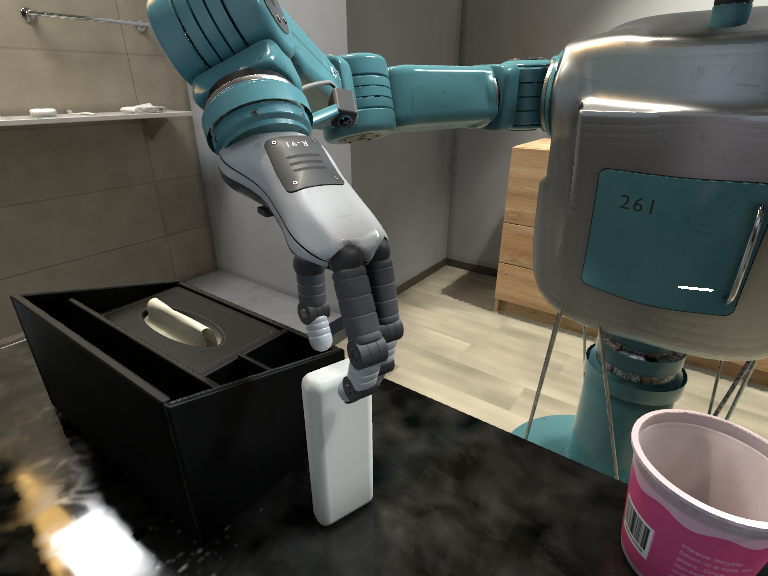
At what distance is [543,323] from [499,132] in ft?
3.46

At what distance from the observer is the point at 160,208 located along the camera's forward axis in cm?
239.5

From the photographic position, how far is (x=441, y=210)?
265.0 cm

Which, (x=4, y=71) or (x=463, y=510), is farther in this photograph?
(x=4, y=71)

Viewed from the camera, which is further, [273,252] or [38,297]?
[273,252]

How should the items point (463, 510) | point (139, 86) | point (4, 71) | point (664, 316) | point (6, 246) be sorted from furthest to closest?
point (139, 86) > point (6, 246) > point (4, 71) > point (664, 316) > point (463, 510)

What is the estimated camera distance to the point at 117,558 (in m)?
0.32

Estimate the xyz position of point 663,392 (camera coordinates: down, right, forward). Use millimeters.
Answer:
(183, 491, 772)

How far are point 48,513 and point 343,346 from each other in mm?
1624

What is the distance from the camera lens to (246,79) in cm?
24.5

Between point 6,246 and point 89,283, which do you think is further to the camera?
point 89,283

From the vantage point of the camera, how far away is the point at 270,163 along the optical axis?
241 millimetres

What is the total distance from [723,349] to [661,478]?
0.49m

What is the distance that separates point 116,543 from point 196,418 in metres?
0.14

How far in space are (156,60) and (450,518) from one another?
8.406 feet

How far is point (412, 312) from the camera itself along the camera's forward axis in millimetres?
2270

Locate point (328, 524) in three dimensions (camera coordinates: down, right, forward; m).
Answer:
(0.182, -0.043, 0.339)

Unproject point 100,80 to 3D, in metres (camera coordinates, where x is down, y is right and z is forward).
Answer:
(-0.955, -1.305, 2.023)

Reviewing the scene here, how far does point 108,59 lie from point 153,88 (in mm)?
223

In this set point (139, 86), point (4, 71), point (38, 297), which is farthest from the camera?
point (139, 86)

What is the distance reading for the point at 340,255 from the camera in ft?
0.72

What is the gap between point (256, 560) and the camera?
0.32 meters

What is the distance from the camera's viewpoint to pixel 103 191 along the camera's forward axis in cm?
214.7
